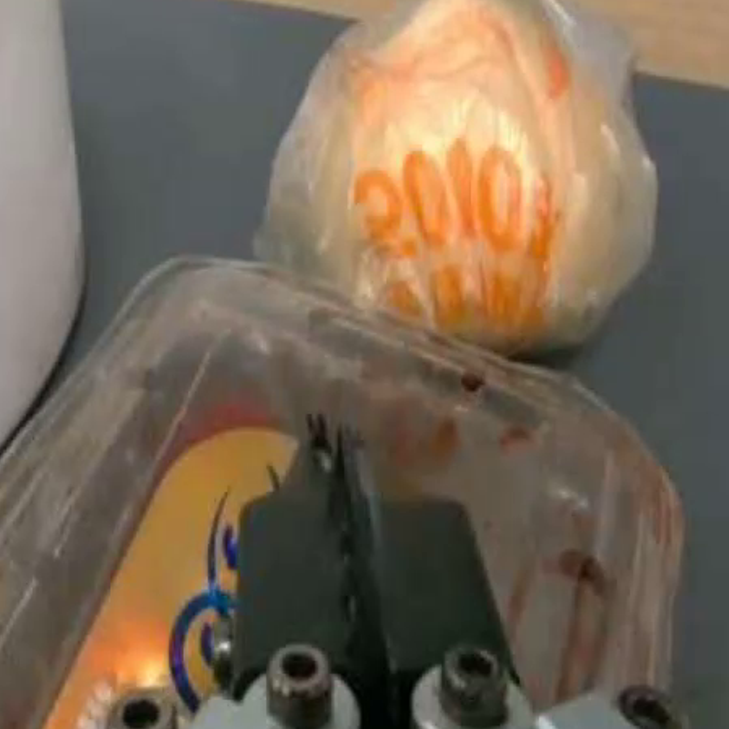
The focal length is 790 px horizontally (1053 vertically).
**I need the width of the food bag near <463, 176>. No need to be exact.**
Maybe 83 mm.

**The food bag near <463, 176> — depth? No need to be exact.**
Looks like 163 mm.

